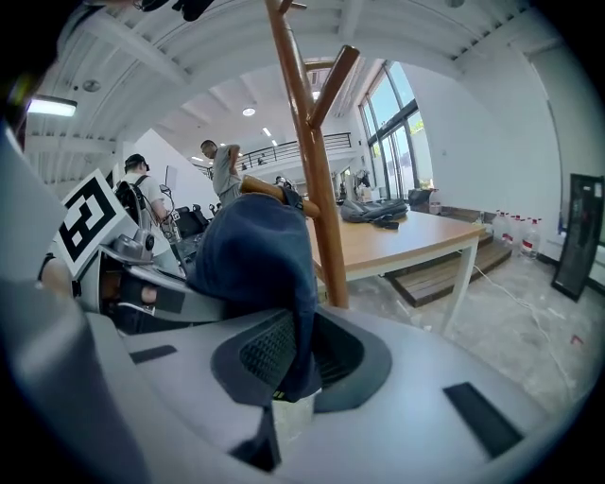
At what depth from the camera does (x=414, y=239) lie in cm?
44.5

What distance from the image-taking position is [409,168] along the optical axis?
3.315 meters

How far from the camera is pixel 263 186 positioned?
124 mm

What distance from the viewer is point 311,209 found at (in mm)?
156

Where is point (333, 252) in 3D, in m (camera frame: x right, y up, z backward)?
(0.036, -0.020, -0.178)

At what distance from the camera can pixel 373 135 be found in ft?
14.424

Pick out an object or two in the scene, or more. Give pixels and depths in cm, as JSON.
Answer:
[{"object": "cap", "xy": [256, 256], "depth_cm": 10.0}, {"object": "pole", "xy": [312, 171], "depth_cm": 15.7}]

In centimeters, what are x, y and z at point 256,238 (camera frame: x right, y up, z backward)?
(-3.4, -0.1, -9.9)

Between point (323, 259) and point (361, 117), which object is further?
point (361, 117)

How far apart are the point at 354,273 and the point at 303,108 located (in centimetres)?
41.6

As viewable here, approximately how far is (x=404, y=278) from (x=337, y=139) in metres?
6.983

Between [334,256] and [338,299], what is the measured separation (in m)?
0.066

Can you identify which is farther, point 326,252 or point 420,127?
point 420,127

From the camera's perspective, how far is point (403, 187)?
3877 mm

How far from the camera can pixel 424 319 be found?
2.773 feet

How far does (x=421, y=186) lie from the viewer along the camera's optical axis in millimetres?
3069

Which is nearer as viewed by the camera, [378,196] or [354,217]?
[354,217]

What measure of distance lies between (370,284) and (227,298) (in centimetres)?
168.2
